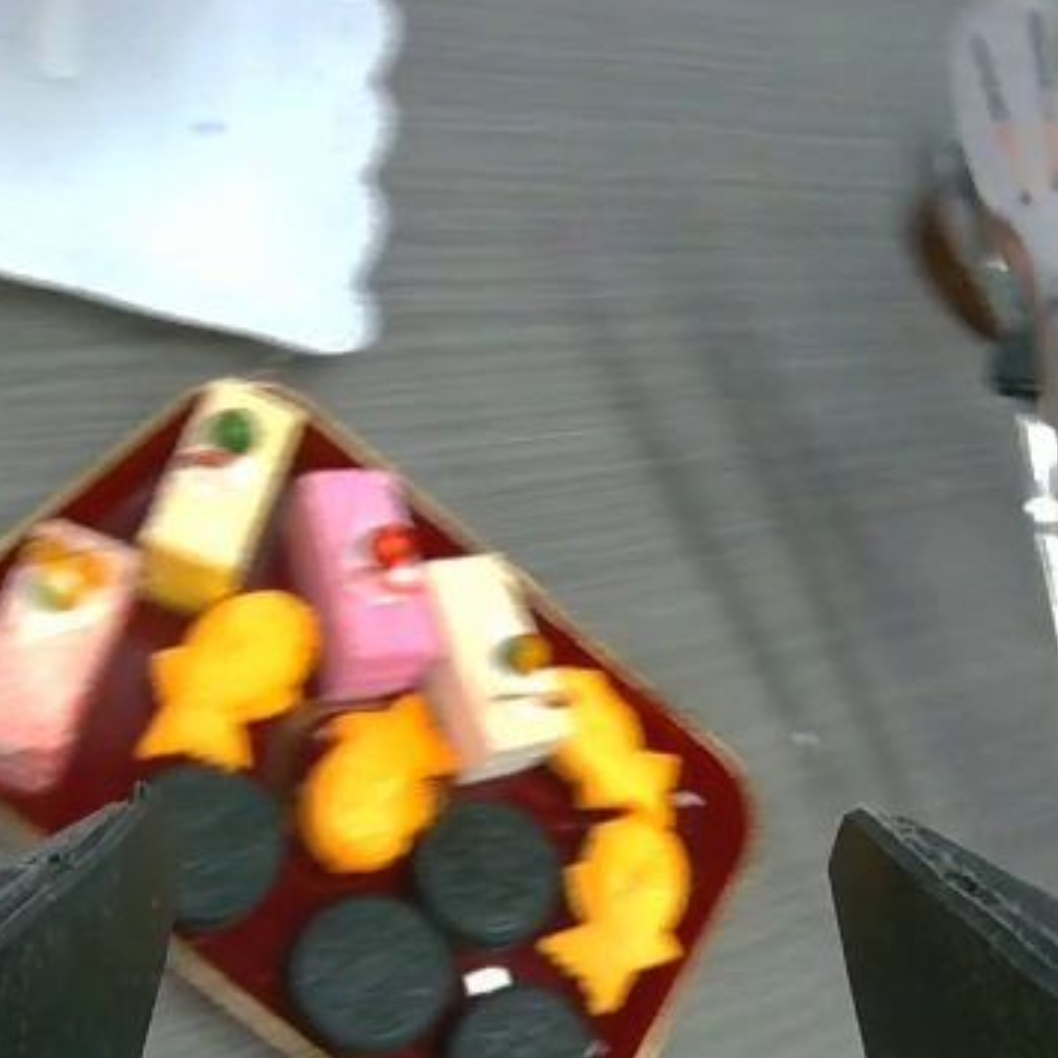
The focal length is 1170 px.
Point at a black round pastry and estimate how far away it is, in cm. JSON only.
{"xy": [371, 967], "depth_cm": 32.7}
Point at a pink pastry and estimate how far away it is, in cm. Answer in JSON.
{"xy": [350, 540], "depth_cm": 35.3}
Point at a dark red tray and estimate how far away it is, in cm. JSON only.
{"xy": [230, 964], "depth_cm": 32.1}
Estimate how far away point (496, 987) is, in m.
0.345
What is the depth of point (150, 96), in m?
0.435
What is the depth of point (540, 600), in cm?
39.8
